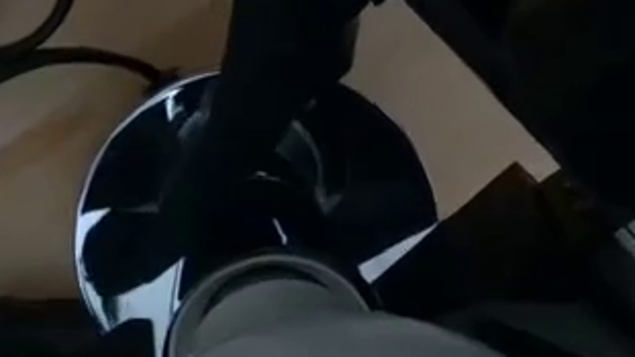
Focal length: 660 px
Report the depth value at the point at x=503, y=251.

Approx. 12.4cm.

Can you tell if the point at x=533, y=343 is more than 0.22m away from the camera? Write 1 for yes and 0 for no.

0

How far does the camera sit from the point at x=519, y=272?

Approx. 11.7cm.

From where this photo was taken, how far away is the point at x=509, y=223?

Approx. 13.2cm.

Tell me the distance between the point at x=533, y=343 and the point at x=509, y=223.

Approx. 3.8cm.

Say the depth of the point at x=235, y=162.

Approx. 12.7cm.

